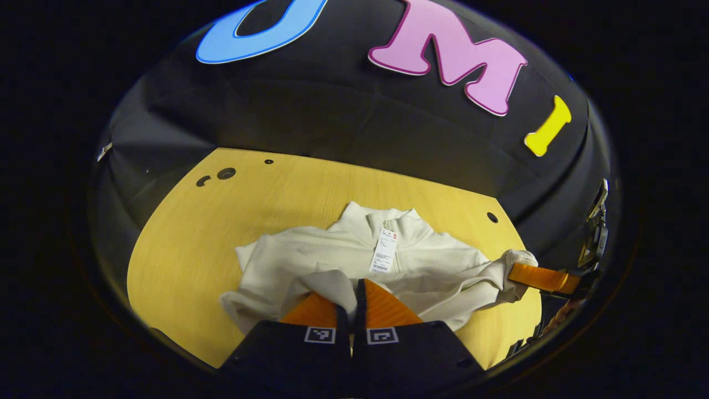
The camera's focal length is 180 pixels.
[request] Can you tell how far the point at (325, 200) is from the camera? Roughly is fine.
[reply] The depth is 16 in.
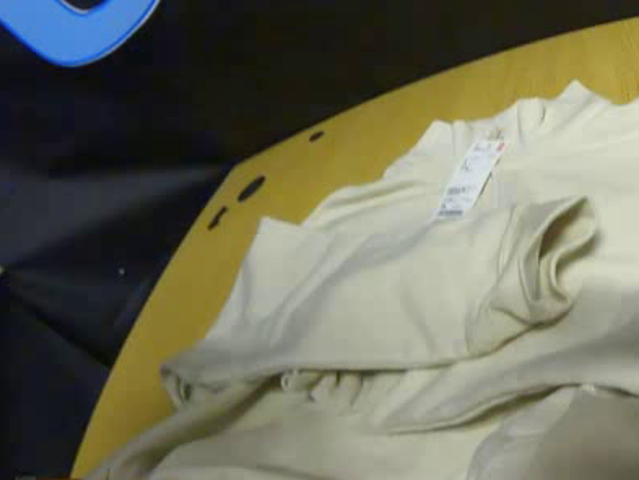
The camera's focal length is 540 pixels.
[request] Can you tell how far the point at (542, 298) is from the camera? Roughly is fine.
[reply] The depth is 10 in.
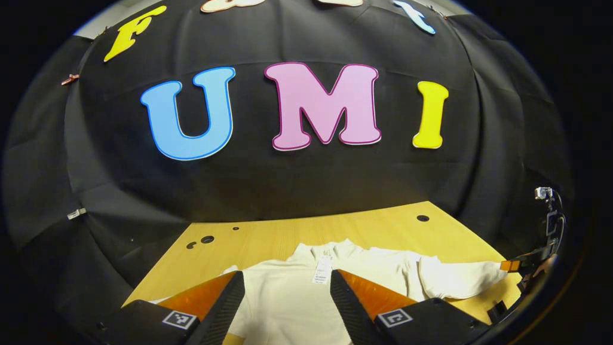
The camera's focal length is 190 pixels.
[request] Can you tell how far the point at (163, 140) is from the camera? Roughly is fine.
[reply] The depth is 20 in.
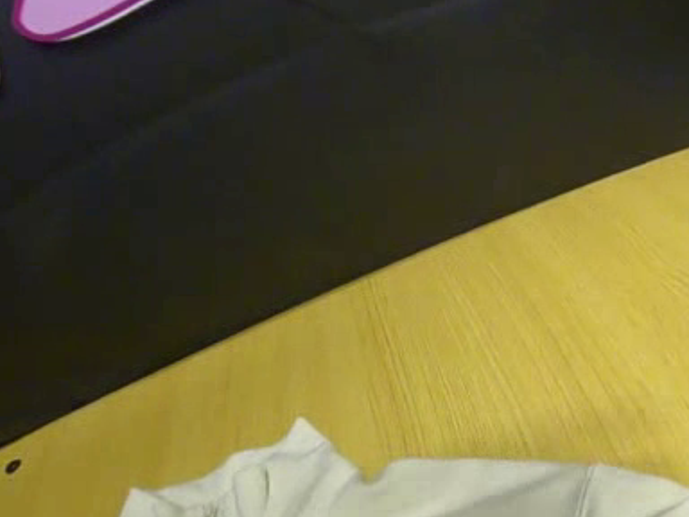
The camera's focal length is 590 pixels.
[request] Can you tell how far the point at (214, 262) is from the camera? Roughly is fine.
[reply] The depth is 19 in.
